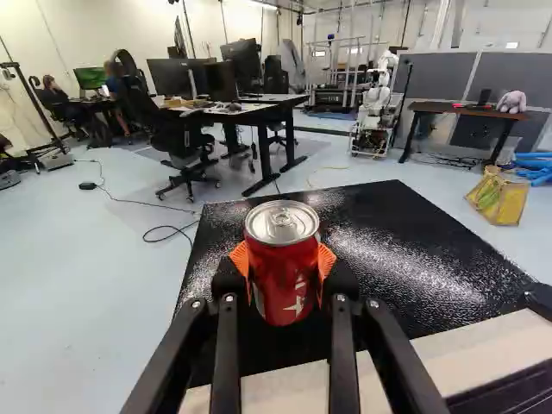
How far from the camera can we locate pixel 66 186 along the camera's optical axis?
245.2cm

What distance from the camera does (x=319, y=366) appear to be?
0.651 feet

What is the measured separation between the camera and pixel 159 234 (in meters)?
1.620

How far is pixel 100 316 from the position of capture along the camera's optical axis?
3.506ft

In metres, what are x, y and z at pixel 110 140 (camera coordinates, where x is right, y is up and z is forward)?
(-3.373, 1.467, 3.949)

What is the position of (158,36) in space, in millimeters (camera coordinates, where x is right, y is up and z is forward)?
(-2869, 4070, 4573)

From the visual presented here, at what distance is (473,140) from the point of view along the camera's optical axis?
2.577m

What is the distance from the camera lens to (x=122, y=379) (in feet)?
2.735

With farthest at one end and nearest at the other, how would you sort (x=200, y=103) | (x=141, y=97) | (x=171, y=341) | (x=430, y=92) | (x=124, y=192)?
(x=430, y=92)
(x=124, y=192)
(x=200, y=103)
(x=141, y=97)
(x=171, y=341)

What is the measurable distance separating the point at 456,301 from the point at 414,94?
11.104 feet

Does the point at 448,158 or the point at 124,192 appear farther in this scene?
the point at 448,158

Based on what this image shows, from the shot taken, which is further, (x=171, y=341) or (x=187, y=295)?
(x=187, y=295)

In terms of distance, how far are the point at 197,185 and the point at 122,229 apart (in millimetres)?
857

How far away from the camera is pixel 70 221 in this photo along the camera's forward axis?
72.15 inches

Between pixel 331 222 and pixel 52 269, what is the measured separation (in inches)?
77.27

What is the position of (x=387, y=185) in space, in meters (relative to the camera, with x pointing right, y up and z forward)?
(0.247, 0.073, 0.493)

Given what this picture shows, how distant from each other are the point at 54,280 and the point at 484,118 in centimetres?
432.8

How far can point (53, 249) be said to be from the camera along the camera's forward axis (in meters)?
1.518

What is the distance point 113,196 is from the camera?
2.193 meters

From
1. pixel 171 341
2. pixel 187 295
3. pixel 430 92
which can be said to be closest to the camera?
pixel 171 341

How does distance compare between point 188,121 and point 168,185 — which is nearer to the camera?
point 188,121

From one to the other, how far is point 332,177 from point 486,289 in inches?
87.22

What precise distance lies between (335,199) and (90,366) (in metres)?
1.264
